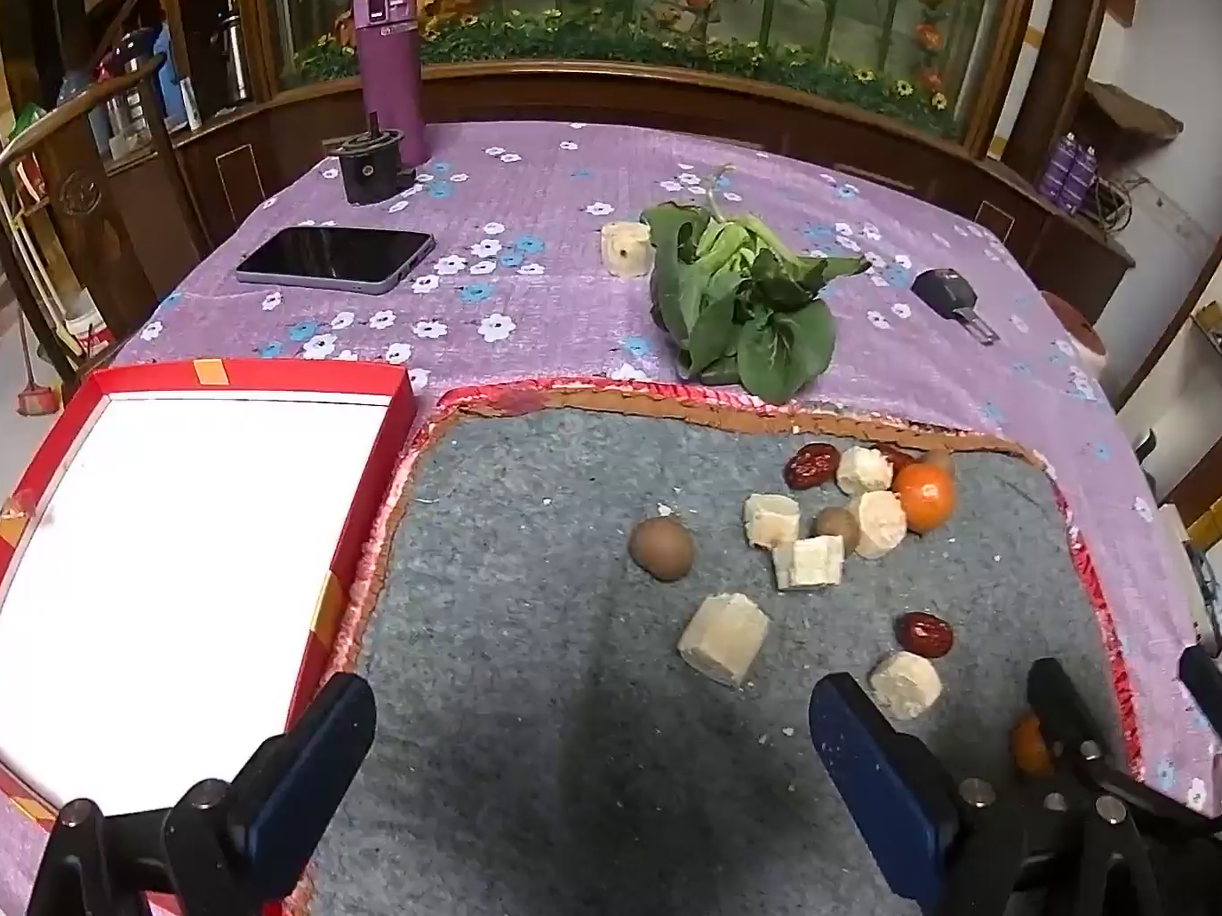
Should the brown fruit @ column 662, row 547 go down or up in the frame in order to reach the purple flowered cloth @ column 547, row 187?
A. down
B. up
B

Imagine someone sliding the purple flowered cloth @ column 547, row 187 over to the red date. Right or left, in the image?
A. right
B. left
A

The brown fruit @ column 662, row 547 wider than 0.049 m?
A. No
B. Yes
A

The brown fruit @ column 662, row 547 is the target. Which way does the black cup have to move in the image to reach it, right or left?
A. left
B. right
B

